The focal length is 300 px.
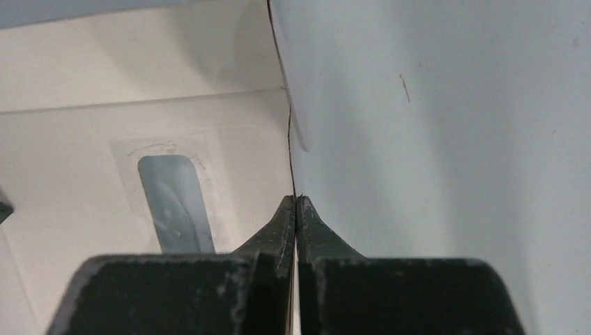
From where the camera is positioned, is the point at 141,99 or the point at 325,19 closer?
the point at 141,99

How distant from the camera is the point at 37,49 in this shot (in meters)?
0.21

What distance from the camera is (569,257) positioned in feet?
0.91

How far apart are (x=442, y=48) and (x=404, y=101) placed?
0.176 feet

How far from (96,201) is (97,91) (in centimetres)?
9.0

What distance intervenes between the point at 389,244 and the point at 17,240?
335 millimetres

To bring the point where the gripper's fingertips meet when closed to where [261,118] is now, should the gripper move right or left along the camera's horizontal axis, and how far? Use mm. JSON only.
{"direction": "left", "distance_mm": 27}

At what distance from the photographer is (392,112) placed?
0.27m

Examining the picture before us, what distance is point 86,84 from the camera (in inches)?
8.65

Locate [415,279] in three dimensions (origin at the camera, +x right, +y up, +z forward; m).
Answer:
(0.013, -0.012, 0.033)

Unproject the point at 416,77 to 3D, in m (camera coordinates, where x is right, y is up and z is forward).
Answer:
(0.104, 0.081, 0.263)

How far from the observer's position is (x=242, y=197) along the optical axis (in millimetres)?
243

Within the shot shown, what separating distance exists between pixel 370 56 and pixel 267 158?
0.13m

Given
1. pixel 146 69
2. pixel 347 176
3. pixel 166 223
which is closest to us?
pixel 146 69

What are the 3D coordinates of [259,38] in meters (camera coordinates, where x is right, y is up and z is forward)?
(-0.028, 0.094, 0.215)

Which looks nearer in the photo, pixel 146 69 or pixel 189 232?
pixel 146 69

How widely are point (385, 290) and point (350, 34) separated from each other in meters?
0.27

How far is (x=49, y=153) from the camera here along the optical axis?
0.23 meters

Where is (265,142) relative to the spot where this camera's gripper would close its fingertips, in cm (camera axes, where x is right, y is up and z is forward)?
(-2.4, 3.8, 8.1)

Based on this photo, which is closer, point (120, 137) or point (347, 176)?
point (120, 137)

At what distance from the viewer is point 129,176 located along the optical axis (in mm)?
239

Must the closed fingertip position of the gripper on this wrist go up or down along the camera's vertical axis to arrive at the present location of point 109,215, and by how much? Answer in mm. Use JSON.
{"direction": "down", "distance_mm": 22}

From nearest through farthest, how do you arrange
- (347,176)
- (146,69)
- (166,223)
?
(146,69) → (166,223) → (347,176)

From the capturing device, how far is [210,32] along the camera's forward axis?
0.696ft

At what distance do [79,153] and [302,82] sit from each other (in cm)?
19.2

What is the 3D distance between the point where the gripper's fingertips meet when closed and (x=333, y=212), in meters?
0.15

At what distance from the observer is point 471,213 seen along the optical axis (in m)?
0.28
